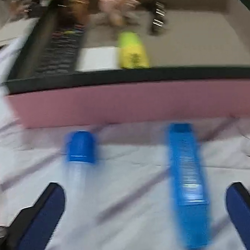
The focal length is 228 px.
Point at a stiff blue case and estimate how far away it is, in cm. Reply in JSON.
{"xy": [187, 186], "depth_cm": 15.4}
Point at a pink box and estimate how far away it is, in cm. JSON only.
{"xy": [156, 101], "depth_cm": 18.6}
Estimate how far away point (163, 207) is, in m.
0.157
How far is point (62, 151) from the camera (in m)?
0.185
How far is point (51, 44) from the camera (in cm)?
25.4
